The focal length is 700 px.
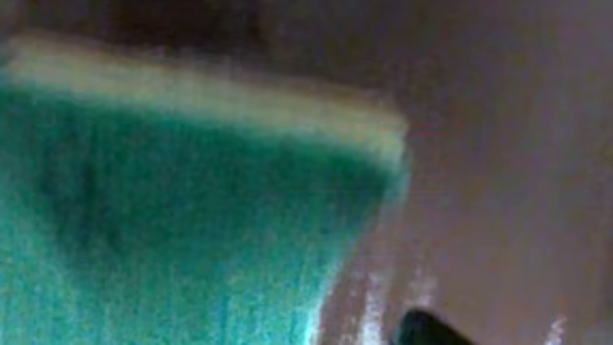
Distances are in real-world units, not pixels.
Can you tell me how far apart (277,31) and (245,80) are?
10mm

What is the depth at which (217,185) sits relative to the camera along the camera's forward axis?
123 millimetres

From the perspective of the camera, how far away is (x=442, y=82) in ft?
0.43

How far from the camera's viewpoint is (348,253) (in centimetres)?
13.7

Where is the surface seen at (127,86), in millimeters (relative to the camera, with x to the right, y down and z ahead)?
(-31, -15, 117)

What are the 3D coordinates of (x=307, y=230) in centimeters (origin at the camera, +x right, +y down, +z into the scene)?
(0.0, 1.0, 13.2)

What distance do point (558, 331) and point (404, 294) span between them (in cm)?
3.3

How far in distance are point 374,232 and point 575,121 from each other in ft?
0.14

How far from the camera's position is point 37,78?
11.3cm

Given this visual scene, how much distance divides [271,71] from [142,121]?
0.03 meters

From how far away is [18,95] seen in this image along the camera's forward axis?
11.2 cm

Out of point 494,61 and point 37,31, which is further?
point 494,61

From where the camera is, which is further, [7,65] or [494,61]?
[494,61]

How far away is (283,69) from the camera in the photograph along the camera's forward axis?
0.411 ft

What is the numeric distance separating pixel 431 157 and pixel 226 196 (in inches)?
1.56

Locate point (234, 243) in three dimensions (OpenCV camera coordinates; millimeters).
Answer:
(-13, 13, 126)

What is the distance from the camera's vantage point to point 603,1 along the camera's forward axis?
0.444 feet

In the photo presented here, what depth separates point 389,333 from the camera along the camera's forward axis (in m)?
0.14

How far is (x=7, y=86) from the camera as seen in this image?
11.2cm

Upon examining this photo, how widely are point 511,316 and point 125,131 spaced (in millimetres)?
85
